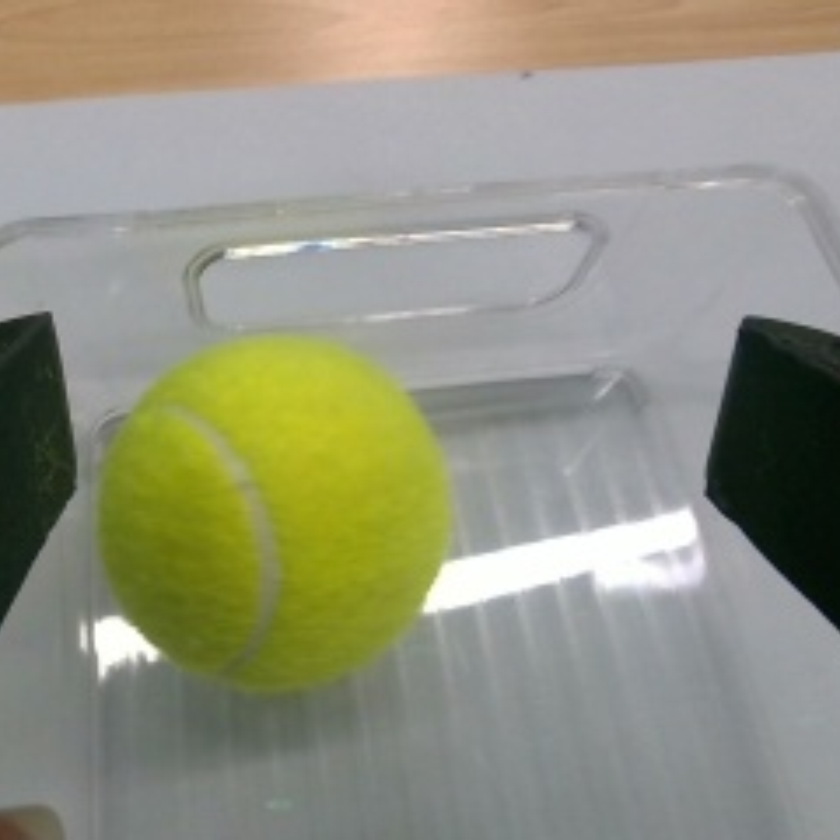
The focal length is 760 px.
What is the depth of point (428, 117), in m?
0.251
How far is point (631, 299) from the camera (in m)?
0.220
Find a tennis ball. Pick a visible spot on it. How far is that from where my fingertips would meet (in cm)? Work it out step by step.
Where the fingertips would meet: at (375, 387), depth ≈ 10.8 cm
Tennis ball: at (274, 512), depth ≈ 12.1 cm
Ahead = object depth − fingertip depth = 12.1 − 10.8 = 1.3 cm
Right of the fingertips ≈ -1.5 cm
Down from the fingertips ≈ 1.9 cm
Total distance = √(ahead² + right² + down²) = √(1.3² + (-1.5)² + 1.9²) = 2.7 cm
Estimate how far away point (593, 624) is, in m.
0.178
